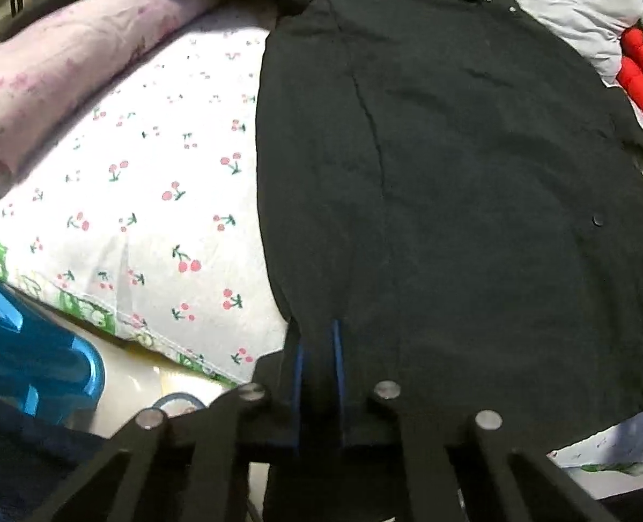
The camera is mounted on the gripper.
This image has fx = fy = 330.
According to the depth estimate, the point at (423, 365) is 16.1 centimetres from the camera.
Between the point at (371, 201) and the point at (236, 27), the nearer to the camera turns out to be the point at (371, 201).
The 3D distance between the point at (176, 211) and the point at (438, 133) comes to 20.0 centimetres.
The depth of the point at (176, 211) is 17.6 centimetres.
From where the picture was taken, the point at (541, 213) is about 22.3 centimetres away.
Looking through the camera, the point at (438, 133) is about 23.6 centimetres away.
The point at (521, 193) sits 22.9 centimetres from the camera.
